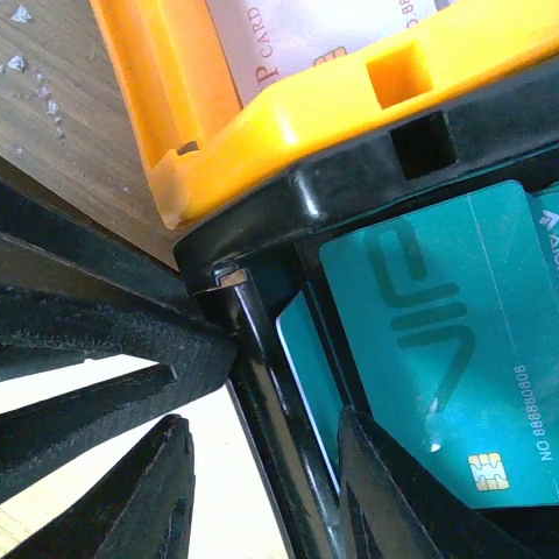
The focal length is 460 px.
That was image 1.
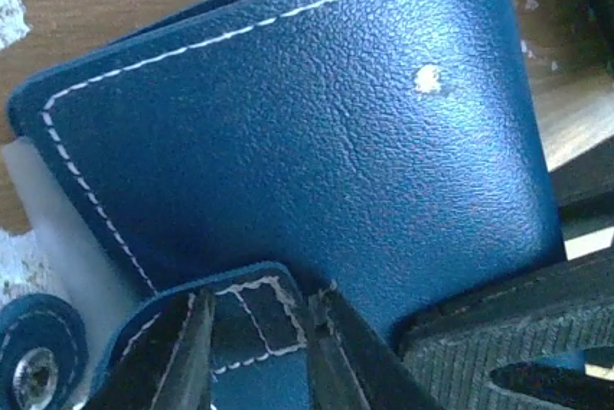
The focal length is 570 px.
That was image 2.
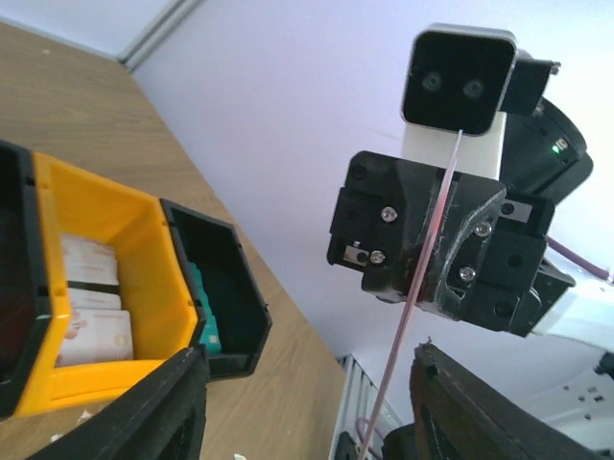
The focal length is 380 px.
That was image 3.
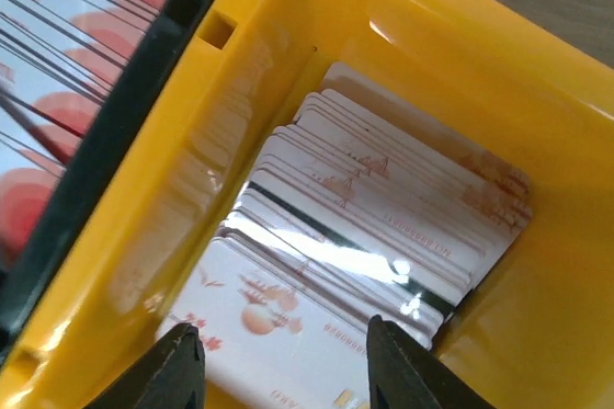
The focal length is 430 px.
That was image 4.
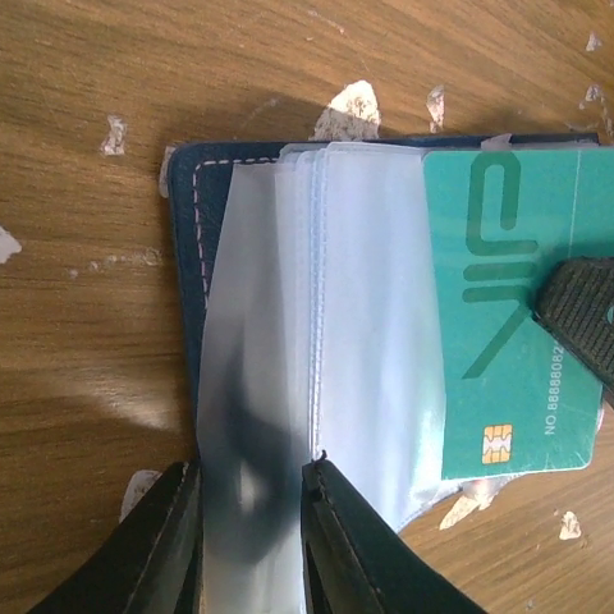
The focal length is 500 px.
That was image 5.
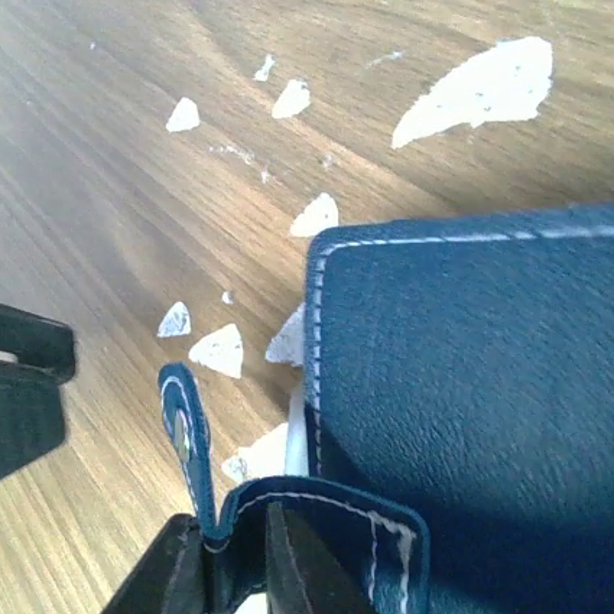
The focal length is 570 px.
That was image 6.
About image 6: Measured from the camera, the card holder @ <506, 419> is 0.08 m away.
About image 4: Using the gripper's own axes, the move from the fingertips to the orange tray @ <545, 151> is 0.07 m to the right, 0.03 m up and 0.04 m forward.
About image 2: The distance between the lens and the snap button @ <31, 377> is 0.09 m.
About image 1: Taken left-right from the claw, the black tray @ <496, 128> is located 0.03 m to the right.
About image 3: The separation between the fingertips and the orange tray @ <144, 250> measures 0.31 m.
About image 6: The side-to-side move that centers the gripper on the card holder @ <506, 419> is 0.04 m to the right.
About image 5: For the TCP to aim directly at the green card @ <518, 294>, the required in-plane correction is 0.07 m to the right and 0.02 m up.
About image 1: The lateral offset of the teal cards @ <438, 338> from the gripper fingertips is 0.05 m to the right.
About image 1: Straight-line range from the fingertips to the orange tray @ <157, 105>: 0.08 m.
